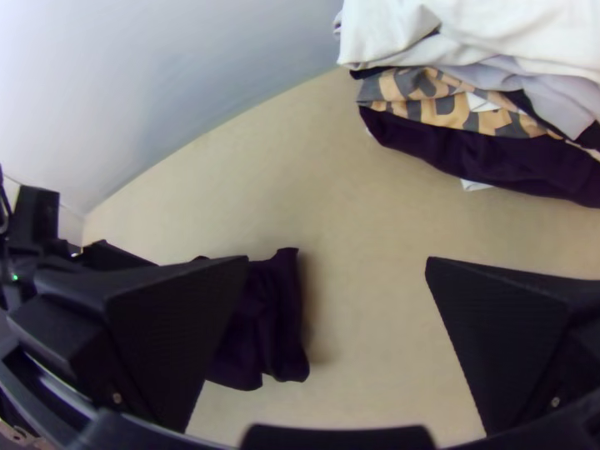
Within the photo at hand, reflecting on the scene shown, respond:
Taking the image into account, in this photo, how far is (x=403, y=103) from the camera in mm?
239

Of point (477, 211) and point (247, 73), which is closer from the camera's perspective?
point (477, 211)

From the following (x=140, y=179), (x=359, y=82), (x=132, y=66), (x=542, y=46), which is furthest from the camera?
(x=140, y=179)

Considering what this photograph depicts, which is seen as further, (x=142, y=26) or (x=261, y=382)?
(x=142, y=26)

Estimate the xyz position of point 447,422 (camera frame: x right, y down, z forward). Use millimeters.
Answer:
(137, 209, 212)

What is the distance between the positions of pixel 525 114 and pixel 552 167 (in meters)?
0.06

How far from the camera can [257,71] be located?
0.53m

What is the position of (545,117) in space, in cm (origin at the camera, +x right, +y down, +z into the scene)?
(18.6, -7.8, 14.7)

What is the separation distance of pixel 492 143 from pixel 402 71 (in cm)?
10.8

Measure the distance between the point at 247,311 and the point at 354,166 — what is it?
0.21 m

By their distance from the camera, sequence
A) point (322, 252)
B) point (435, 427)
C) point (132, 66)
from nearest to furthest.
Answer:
point (435, 427)
point (322, 252)
point (132, 66)

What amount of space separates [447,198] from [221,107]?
0.54 metres

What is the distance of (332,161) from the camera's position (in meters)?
0.36

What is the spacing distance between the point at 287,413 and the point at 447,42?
40.9cm

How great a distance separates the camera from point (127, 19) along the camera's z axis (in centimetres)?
35.5

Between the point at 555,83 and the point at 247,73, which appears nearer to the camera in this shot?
the point at 555,83

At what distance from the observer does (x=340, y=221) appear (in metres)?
0.33

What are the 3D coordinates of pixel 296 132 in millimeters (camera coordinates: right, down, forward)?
(-7, -133, 402)

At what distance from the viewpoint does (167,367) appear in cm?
6.1

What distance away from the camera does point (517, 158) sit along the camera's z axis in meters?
0.20

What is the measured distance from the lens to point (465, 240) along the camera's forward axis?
0.26 metres

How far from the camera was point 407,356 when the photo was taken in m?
0.25

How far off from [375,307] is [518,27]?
0.925 feet
